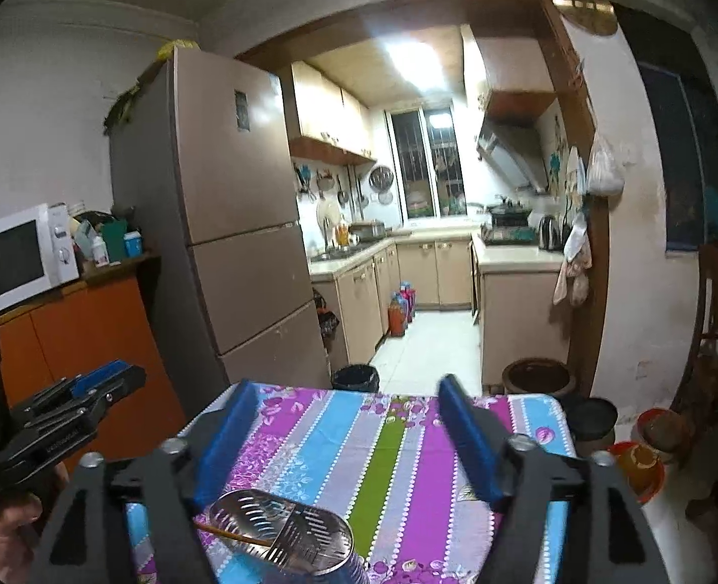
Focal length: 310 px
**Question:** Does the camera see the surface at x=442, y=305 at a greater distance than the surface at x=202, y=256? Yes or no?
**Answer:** yes

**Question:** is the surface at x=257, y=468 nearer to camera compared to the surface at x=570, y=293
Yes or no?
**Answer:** yes

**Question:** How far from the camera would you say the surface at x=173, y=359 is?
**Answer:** Its depth is about 102.1 centimeters.

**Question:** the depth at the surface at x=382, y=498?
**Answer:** 36.9 centimeters from the camera.

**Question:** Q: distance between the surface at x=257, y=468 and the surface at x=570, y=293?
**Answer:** approx 137.0 centimeters

